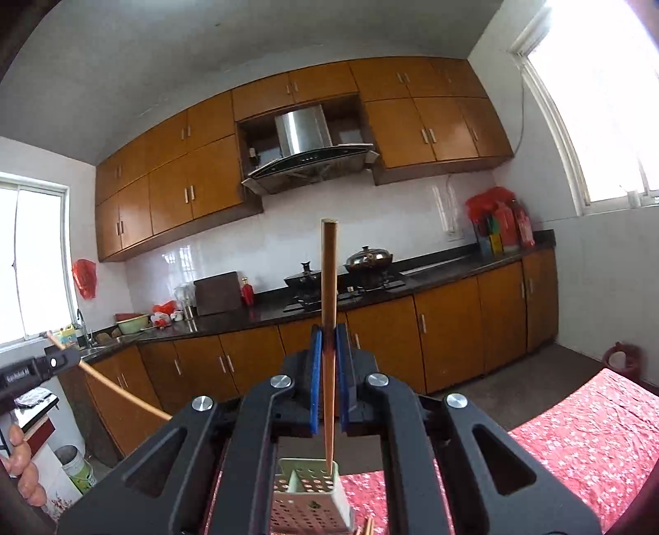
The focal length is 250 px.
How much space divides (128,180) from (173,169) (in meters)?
0.533

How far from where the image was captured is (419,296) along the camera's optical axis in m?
1.285

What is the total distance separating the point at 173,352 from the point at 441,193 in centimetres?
225.3

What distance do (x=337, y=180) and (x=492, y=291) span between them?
1.331 metres

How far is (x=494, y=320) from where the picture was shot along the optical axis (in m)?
1.273

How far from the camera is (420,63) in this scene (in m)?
1.407

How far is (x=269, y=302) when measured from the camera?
1.760m

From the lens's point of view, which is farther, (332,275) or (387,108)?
(387,108)

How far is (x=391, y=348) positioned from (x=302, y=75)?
6.243ft

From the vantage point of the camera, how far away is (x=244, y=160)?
1.576 metres

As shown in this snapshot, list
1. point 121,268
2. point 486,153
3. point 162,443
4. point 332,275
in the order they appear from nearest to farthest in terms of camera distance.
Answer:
1. point 162,443
2. point 332,275
3. point 486,153
4. point 121,268

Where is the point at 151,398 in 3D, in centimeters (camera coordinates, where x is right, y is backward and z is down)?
(-129.4, -133.5, 95.2)

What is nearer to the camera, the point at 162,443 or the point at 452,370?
the point at 162,443

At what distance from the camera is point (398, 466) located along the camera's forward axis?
1.73 inches

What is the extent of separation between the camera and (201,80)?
4.999 feet

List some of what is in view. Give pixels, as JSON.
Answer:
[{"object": "holder", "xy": [309, 498]}, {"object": "white bucket", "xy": [75, 463]}, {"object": "red floral table", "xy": [585, 436]}]

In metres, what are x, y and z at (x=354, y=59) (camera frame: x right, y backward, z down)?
(0.187, -1.425, -1.554)

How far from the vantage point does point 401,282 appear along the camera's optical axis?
4.683 ft
